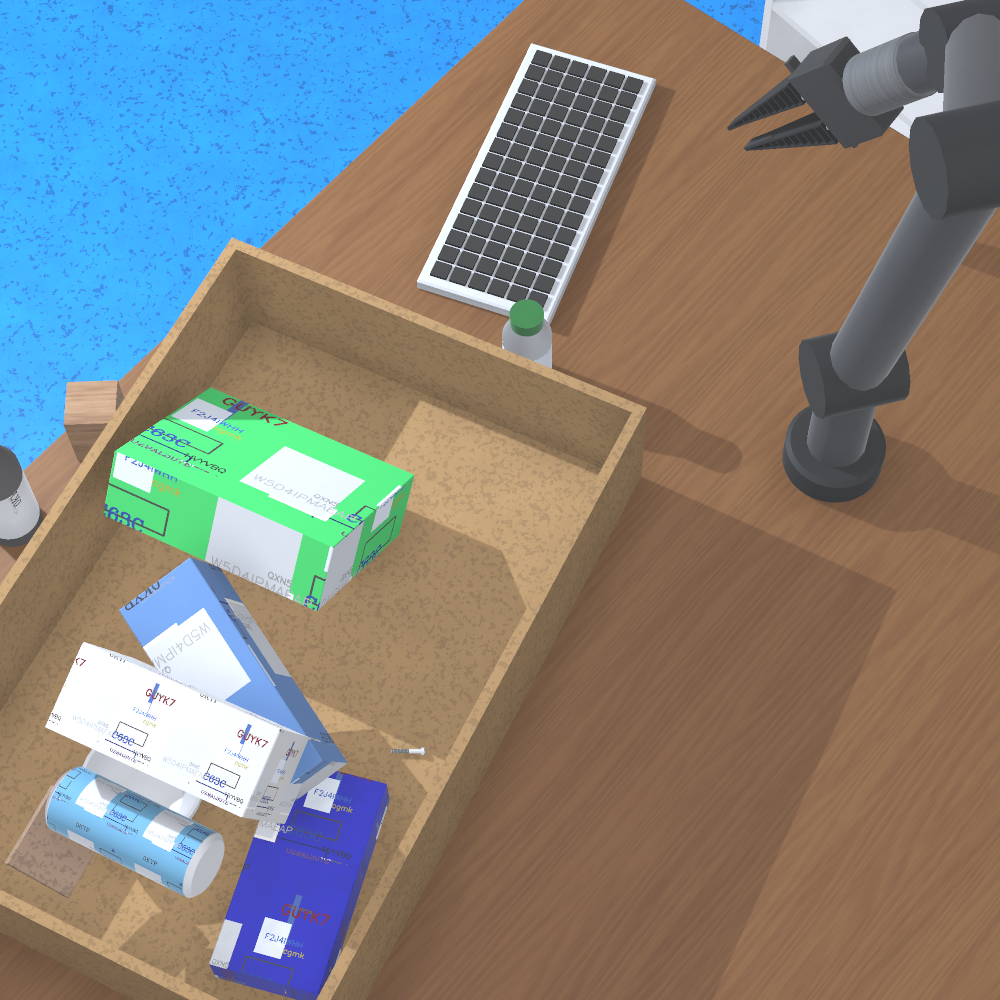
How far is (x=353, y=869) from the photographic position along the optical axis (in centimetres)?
167.5

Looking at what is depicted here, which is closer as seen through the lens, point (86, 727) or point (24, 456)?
point (86, 727)

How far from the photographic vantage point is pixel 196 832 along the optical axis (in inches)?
62.76

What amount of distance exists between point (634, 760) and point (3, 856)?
1.709ft

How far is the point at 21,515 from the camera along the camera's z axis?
1.824 meters

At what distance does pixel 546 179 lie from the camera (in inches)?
79.34

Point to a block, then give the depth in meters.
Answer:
(89, 412), 1.849 meters

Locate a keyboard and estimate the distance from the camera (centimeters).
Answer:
(537, 183), 201.7 centimeters

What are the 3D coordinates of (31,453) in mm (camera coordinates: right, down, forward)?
(-656, -65, 2974)

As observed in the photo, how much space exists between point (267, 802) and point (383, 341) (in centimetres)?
46.7

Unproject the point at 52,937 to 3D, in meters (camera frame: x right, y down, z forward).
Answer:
(-0.338, 0.330, 1.603)

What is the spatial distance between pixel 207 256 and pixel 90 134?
0.298 meters

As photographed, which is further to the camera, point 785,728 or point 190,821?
point 785,728

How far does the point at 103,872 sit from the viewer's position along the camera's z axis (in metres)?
1.718

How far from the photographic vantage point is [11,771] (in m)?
1.760

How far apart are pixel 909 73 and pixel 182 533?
27.26 inches

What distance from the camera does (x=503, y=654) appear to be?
5.491 feet

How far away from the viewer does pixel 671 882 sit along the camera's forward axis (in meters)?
1.708

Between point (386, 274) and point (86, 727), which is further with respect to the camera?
point (386, 274)
